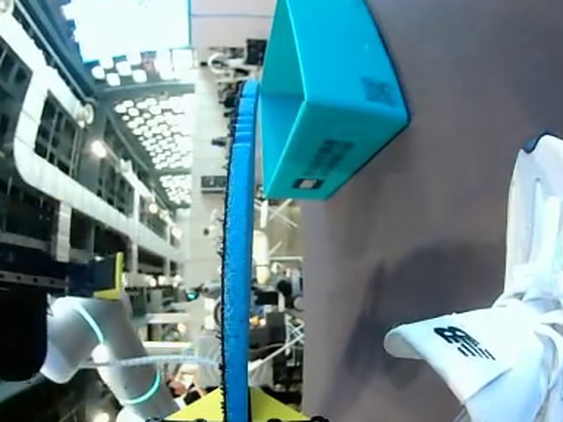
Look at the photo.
**Question:** Which is the more distant of the spot at [478, 197] and the insole @ [238, 208]?
**Answer:** The spot at [478, 197].

**Question:** Tell me if the spot at [56, 216] is farther away than the spot at [116, 49].
**Answer:** Yes.

**Question:** Would you say the spot at [9, 160] is behind the spot at [211, 109], depth-wise, from the camera's view?
**Answer:** No.

**Question:** How far is the spot at [56, 216] to the spot at [478, 197]?
**Answer:** Approximately 22.4 ft.

**Question:** Which is at a greater distance from the camera, the spot at [376, 30] or the spot at [182, 106]?
**Answer:** The spot at [182, 106].

**Question:** how far between the insole @ [238, 208] and the spot at [116, 49]
**Answer:** Approximately 6.2 ft.

**Question:** Please determine how far apart the spot at [182, 106] and the spot at [9, 160] are.
**Answer:** Approximately 14.3 ft.

